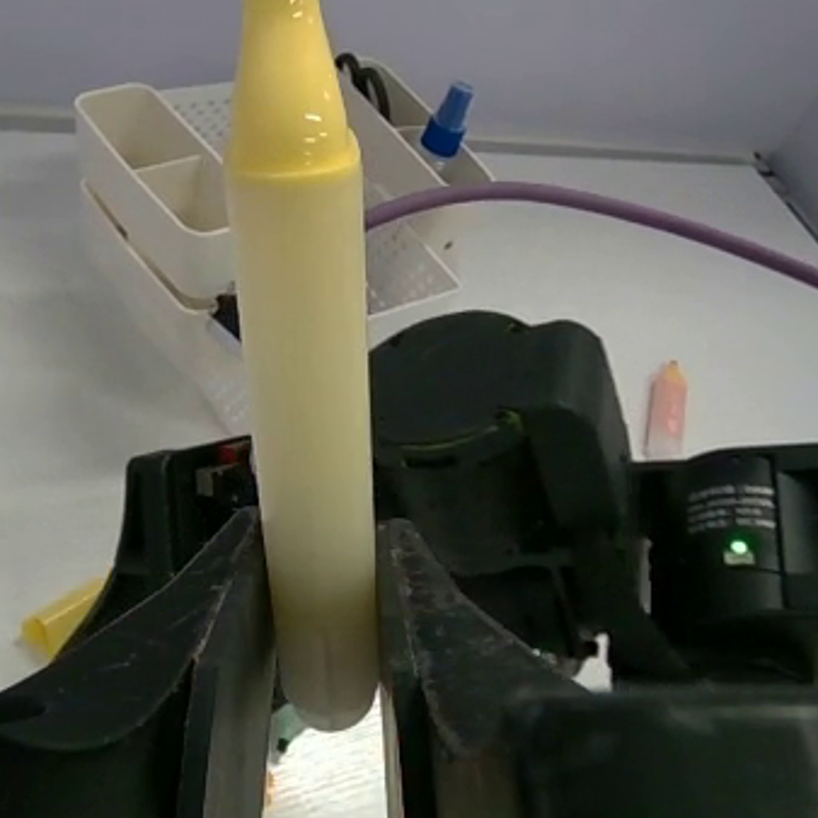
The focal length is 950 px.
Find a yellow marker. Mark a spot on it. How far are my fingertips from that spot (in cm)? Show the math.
Where the fingertips would meet: pixel (327, 533), depth ≈ 14.9 cm
Yellow marker: pixel (291, 156), depth ≈ 8.9 cm
Ahead = object depth - fingertip depth = 8.9 - 14.9 = -6.0 cm
Right of the fingertips ≈ -0.1 cm
Down from the fingertips ≈ -4.2 cm
Total distance = sqrt(ahead^2 + right^2 + down^2) = sqrt((-6.0)^2 + (-0.1)^2 + (-4.2)^2) = 7.3 cm
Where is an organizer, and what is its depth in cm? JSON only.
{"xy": [156, 228], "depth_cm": 44.2}
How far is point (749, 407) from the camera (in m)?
0.710
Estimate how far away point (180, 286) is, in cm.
44.6
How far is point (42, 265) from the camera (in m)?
0.576
